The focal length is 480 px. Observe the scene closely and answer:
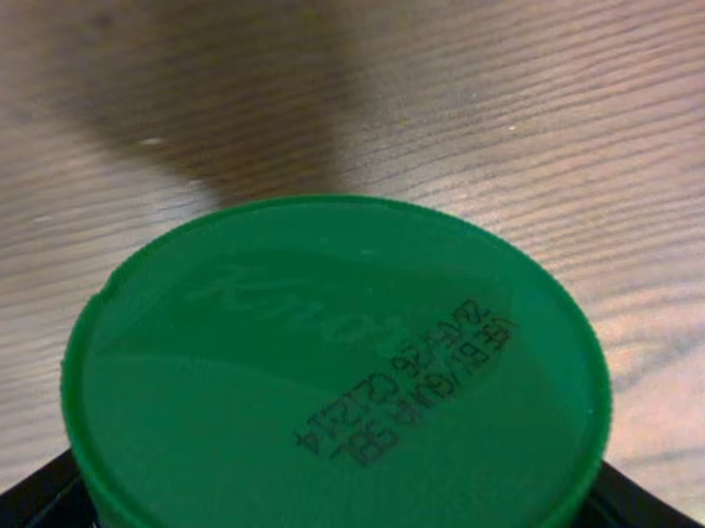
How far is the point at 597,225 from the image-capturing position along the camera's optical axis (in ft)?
0.582

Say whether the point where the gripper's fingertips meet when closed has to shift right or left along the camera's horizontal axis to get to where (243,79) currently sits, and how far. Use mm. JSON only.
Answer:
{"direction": "left", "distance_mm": 26}

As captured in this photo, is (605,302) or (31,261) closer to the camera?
(31,261)

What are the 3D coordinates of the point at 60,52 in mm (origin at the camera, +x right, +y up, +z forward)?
(-85, 62, 132)

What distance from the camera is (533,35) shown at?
0.152 meters

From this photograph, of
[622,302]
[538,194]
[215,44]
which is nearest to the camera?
[215,44]

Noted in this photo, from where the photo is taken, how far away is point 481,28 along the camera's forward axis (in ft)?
0.489

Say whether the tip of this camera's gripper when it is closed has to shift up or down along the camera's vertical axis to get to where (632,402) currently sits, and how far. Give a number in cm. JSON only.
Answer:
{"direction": "down", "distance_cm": 2.4}

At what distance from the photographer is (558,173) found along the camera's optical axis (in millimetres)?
169

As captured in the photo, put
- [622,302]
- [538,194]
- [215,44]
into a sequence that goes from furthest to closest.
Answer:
1. [622,302]
2. [538,194]
3. [215,44]

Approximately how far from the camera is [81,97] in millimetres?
137

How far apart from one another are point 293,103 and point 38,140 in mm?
79

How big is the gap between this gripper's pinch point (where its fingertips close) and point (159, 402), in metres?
0.042

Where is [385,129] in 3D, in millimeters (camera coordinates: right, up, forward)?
(10, 43, 154)

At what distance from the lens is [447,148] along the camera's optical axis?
0.523 feet

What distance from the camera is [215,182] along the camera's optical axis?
0.495 feet

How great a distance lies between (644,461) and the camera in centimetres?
21.9

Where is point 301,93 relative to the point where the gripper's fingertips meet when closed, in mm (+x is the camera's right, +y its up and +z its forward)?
(-8, 87, 52)

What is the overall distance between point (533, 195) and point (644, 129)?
4.2cm

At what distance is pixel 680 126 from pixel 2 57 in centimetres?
21.7

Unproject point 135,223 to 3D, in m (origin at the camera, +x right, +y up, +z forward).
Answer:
(-0.071, 0.013, 0.151)

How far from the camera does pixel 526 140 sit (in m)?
0.163

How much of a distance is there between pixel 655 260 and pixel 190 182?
0.171 metres

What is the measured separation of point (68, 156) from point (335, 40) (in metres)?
0.090

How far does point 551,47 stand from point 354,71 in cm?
6.3

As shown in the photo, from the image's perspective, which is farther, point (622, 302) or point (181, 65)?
point (622, 302)

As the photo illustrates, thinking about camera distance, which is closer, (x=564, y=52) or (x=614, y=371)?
(x=564, y=52)
